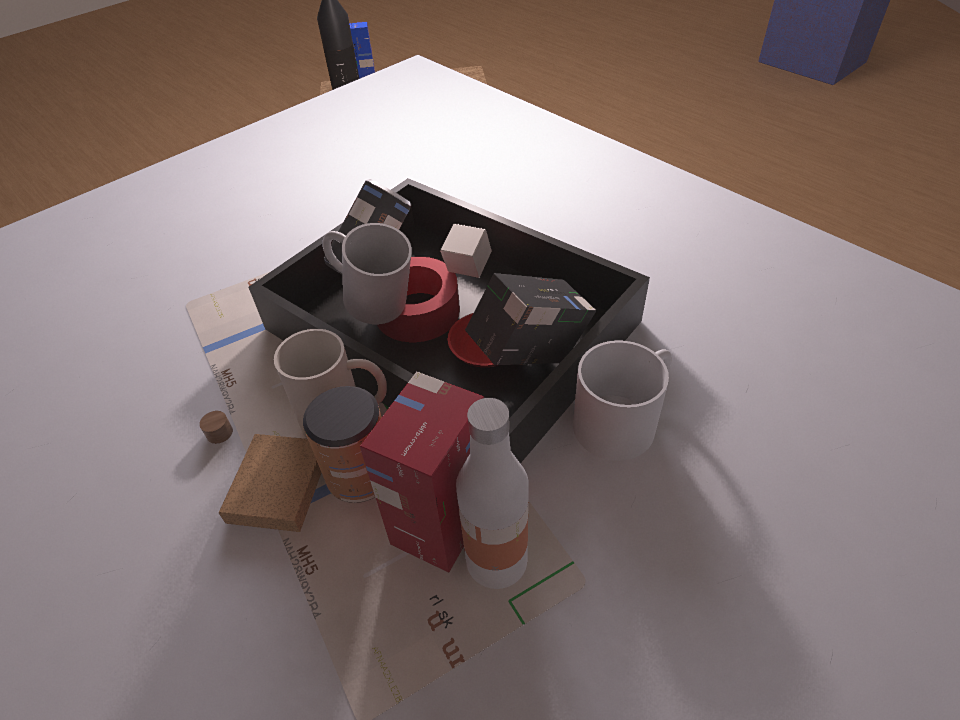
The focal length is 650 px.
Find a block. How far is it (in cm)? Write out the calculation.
Pixel: (466, 250)
Endpoints: (443, 245), (489, 255)
Apparent size = sqrt((489 - 443)**2 + (255 - 245)**2) = 47 px
Physical size ~ 6.1 cm
Depth = focal length * physical size / apparent size = 650 * 6.1 / 47 = 84.4 cm
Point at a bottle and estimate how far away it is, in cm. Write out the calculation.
Pixel: (493, 499)
Endpoints: (457, 493), (528, 493)
Apparent size = 528 - 457 = 71 px
Physical size ~ 5.7 cm
Depth = focal length * physical size / apparent size = 650 * 5.7 / 71 = 52.2 cm
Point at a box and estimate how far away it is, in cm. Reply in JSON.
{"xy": [421, 468], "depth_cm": 51.4}
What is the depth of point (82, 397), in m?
0.81
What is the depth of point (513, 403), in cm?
76.8
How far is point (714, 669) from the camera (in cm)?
56.5
